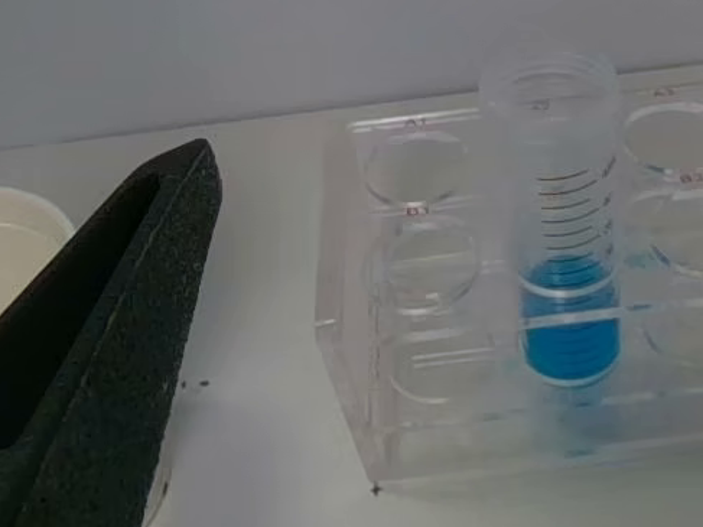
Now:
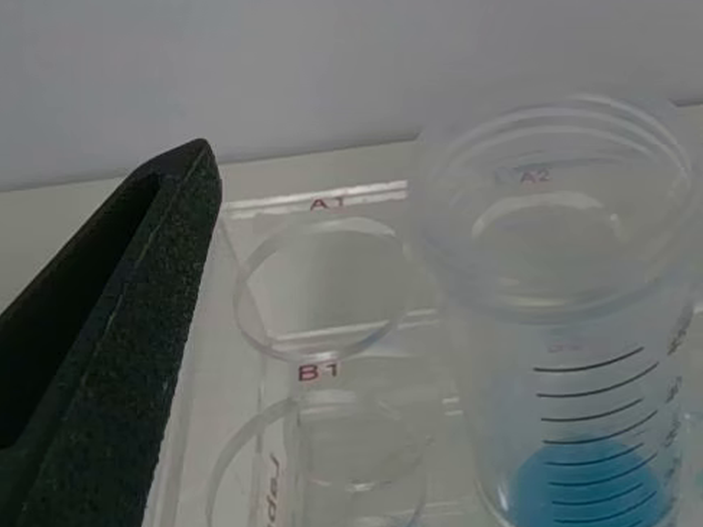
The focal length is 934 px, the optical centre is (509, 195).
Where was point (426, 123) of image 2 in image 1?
[465, 81]
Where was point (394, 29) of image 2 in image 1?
[443, 12]
